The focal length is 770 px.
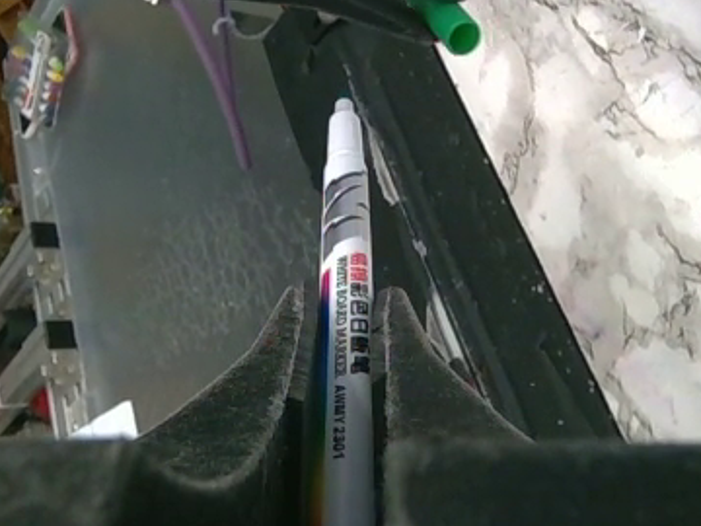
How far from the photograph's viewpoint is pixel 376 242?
1.474 ft

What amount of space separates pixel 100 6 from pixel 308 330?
760 millimetres

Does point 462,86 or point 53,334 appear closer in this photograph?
point 462,86

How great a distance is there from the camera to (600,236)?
343 mm

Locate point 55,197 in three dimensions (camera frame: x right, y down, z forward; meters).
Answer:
(-0.319, -0.072, 0.839)

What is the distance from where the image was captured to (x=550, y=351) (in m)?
0.363

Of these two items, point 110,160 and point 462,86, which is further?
point 110,160

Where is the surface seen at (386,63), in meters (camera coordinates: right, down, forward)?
(0.022, -0.120, 0.453)

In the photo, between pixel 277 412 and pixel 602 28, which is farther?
pixel 602 28

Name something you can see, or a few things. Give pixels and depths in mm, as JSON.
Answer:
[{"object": "white marker", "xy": [345, 293], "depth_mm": 138}]

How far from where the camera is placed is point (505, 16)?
38.7 cm

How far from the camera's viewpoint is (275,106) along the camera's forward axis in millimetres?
536

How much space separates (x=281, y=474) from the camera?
0.079 metres

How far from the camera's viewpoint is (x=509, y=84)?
384 mm

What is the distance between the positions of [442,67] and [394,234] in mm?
99

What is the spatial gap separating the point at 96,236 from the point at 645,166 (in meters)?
0.570

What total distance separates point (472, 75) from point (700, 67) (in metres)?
0.126

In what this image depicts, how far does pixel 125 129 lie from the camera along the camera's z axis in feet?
2.361
